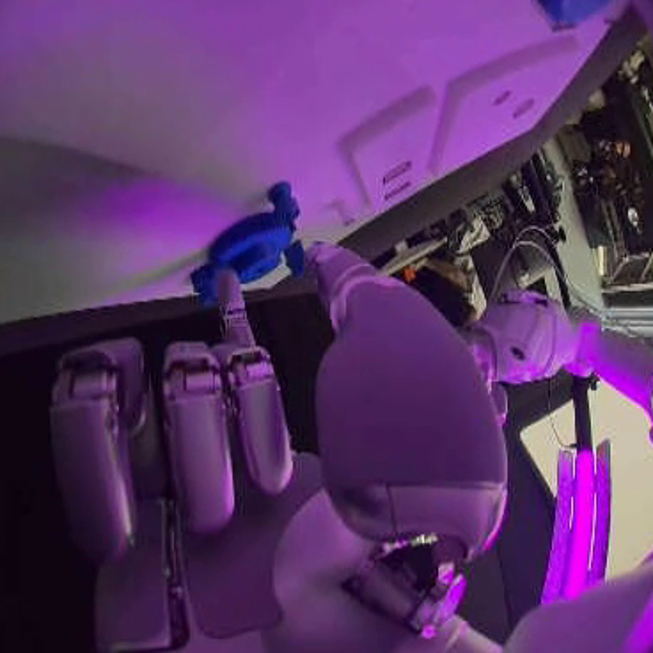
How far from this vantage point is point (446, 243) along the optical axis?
1387 millimetres

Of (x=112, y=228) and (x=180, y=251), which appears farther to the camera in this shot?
(x=180, y=251)

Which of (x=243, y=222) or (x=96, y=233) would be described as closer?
(x=96, y=233)

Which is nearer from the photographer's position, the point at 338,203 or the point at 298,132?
the point at 298,132

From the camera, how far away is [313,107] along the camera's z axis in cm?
7.8

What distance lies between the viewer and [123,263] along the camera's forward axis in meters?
0.094

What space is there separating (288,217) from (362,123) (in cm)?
5.5

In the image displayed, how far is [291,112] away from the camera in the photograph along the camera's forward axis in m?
0.075

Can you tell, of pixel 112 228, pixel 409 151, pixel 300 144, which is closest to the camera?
pixel 112 228

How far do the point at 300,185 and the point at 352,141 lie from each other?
0.120 ft

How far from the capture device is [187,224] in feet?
0.337

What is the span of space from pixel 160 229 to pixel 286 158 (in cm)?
6.7

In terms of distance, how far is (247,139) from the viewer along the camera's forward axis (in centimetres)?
7.6

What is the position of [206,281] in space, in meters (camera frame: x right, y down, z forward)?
(-0.084, -0.026, 0.154)

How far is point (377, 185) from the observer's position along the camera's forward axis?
0.164 metres

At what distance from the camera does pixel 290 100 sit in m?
0.069

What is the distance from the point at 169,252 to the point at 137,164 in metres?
0.068

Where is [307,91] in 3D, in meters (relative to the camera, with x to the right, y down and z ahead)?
(-0.005, -0.066, 0.069)

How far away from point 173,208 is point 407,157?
0.469 feet

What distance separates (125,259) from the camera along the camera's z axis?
3.67 inches

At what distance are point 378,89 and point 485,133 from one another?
14.8 cm

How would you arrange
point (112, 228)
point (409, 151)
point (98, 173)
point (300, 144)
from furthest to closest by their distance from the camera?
point (409, 151)
point (300, 144)
point (112, 228)
point (98, 173)

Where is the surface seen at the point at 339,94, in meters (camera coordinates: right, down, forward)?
(0.007, -0.073, 0.078)
